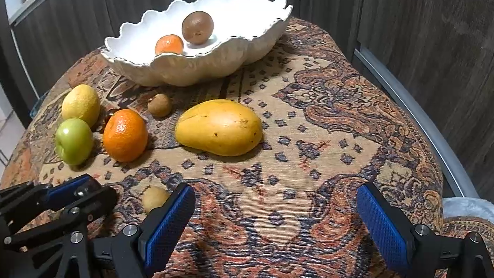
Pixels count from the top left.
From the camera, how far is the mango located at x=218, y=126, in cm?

Around 15.3 cm

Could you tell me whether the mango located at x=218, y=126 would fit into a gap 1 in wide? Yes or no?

No

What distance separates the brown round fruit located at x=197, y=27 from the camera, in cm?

Around 29.1 cm

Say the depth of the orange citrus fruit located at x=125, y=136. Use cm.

Around 14.5 cm

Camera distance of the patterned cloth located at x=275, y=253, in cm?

Around 11.6 cm

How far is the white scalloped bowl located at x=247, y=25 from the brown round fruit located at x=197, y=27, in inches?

Around 3.6 in

